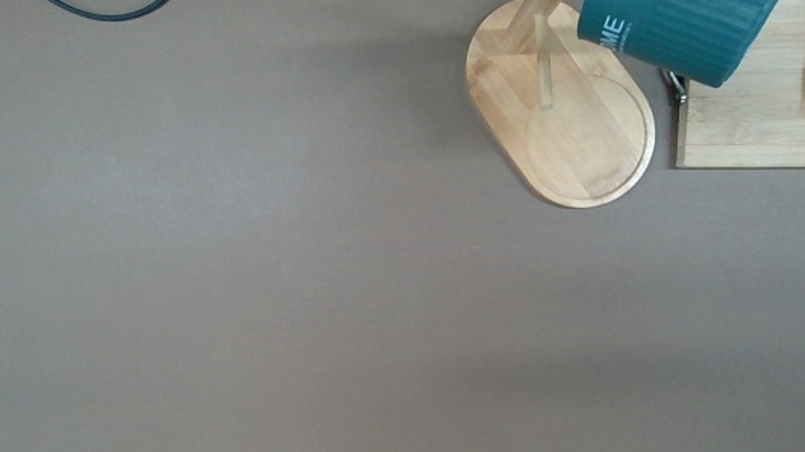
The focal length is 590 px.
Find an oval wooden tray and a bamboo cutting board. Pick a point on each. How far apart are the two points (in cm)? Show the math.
Oval wooden tray: at (581, 152), depth: about 57.8 cm
Bamboo cutting board: at (760, 119), depth: about 56.2 cm
Gap in the image plane: about 17.0 cm
Depth gap = 57.8 - 56.2 = 1.6 cm
Total distance = sqrt(gap in the image plane^2 + depth gap^2) = sqrt(17.0^2 + 1.6^2) = 17.1 cm
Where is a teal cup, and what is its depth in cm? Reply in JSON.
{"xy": [682, 3], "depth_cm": 33.5}
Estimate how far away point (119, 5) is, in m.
0.581
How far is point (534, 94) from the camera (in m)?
0.570
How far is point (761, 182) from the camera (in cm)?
58.5
